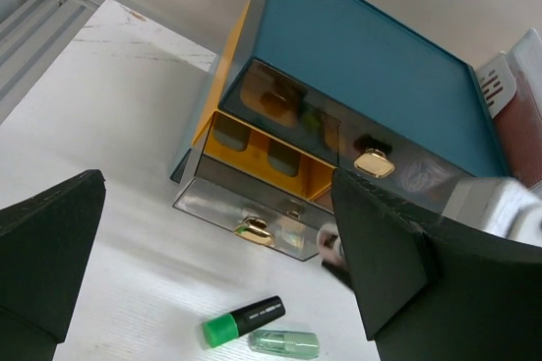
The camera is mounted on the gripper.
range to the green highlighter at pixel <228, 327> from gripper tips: 32.1 centimeters
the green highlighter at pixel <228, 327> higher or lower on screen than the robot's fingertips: lower
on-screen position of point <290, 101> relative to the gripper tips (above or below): above
